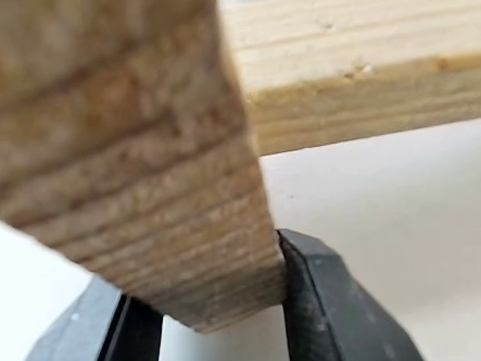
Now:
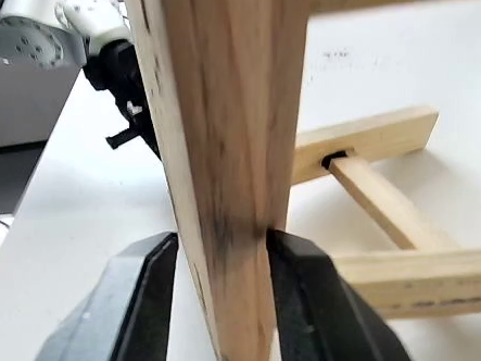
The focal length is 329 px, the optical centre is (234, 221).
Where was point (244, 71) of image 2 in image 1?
moved
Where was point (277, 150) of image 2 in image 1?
moved
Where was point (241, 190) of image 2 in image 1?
moved
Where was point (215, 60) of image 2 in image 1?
moved
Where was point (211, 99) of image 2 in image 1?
moved
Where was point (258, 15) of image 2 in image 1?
moved
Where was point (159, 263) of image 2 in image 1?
on the gripper
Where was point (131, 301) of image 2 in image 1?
on the gripper
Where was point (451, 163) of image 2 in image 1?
out of view
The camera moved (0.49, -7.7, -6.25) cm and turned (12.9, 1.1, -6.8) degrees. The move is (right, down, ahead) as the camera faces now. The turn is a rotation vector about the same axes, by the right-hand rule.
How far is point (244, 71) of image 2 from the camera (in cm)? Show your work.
Match in image 1: it moved, so can't triangulate
Depth ≈ 7.3 cm
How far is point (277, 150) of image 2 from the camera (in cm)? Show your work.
Match in image 1: it moved, so can't triangulate
Depth ≈ 8.8 cm
